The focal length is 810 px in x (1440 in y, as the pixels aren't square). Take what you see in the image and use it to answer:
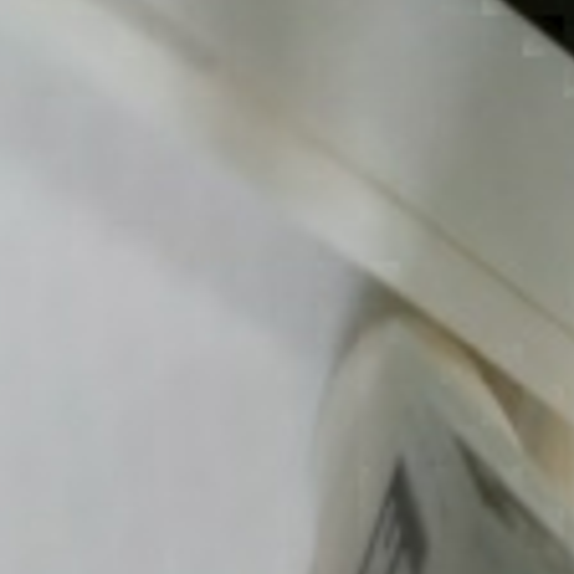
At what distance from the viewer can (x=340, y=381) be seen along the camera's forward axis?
137 mm

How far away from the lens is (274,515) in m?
0.142

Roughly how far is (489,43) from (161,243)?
58 millimetres

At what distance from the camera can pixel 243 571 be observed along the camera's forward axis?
0.143 metres

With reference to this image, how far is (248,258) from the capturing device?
0.455 feet

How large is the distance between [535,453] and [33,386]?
8.2cm

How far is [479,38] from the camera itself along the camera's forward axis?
0.363 ft

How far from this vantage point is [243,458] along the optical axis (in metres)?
0.142

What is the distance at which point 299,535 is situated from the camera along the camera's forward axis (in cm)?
14.3

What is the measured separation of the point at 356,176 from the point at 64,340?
0.055 metres

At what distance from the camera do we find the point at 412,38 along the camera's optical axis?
0.111 m

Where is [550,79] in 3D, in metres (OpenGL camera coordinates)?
(0.037, 0.017, -0.111)

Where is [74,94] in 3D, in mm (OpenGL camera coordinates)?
(-34, 18, -137)

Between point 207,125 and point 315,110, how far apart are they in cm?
1.5

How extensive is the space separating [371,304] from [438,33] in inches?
1.41

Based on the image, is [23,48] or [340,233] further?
[23,48]

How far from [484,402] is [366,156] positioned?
2.6 cm

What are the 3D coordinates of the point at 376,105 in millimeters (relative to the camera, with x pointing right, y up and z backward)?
(12, 14, -112)

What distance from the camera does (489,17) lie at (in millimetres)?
111

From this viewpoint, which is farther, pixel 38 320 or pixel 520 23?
pixel 38 320

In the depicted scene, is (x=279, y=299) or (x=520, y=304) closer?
(x=520, y=304)
